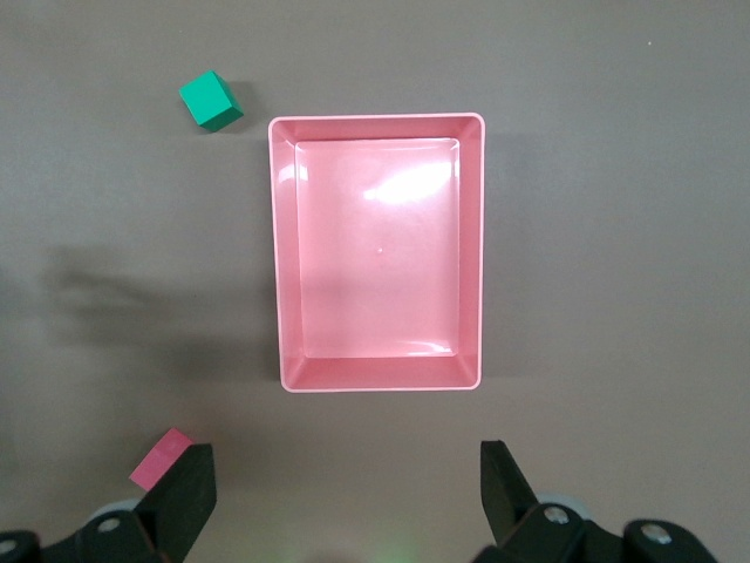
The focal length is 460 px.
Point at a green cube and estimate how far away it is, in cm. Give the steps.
Position in the image: (209, 99)
Edges: (191, 112), (230, 90)
Apparent size = √((230 - 191)² + (112 - 90)²) = 45 px
Real size ≈ 5.4 cm
Distance from the camera = focal length · real size / apparent size = 460 · 5.4 / 45 = 55.2 cm
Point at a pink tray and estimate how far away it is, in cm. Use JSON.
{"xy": [379, 194], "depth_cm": 60.6}
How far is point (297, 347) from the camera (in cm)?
60.7
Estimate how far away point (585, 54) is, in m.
0.577
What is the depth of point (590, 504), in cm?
67.6
